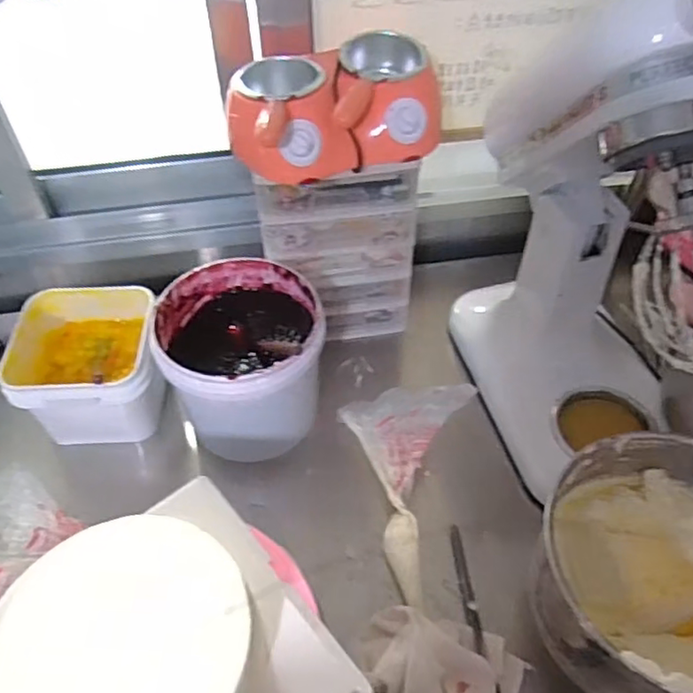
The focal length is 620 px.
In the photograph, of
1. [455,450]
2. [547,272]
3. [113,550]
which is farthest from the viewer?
[455,450]

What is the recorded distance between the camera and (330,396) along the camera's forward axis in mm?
863

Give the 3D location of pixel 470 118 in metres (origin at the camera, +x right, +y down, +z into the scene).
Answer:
(0.179, -0.330, 0.897)

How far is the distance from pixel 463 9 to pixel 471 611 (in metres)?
0.731

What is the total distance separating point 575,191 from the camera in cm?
70.7

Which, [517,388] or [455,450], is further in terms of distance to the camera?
[455,450]

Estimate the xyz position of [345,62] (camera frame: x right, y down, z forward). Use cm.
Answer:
(-0.1, -32.0, 69.9)

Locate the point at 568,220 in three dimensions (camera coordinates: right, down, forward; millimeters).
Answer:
(258, -147, 722)

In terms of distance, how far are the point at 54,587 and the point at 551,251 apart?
63.0 centimetres

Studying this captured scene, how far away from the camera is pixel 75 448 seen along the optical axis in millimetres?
836

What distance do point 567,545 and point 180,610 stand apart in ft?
1.244

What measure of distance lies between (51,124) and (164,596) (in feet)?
2.160

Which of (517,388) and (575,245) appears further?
(517,388)

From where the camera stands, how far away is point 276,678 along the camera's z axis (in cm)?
51.1

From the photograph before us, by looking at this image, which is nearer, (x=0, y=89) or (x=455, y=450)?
(x=0, y=89)

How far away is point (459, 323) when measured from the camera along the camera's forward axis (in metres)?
0.916

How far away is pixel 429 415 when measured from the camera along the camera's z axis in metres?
0.791

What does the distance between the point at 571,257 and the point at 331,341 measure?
373 mm

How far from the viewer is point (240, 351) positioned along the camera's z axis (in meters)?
0.768

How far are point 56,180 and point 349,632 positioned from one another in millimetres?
713

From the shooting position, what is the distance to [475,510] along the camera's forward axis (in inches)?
38.66

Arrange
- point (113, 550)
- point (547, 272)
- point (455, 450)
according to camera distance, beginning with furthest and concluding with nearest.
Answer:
1. point (455, 450)
2. point (547, 272)
3. point (113, 550)

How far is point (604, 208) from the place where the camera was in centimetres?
70.4
